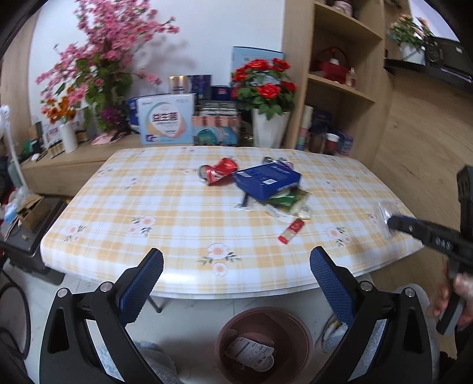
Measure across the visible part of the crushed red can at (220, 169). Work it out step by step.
True span ≈ 10.6 cm
Endpoints: (200, 177), (236, 163)
Span in the image = √((236 − 200)² + (177 − 163)²) = 39 px
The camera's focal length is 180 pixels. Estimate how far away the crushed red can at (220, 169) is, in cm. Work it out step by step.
Depth = focal length × true span / span in the image = 180 × 10.6 / 39 = 48.9 cm
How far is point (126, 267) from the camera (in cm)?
27.1
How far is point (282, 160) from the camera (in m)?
0.619
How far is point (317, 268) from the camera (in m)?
0.096
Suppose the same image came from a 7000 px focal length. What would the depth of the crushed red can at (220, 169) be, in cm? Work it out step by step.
Depth = focal length × true span / span in the image = 7000 × 10.6 / 39 = 1902.6 cm
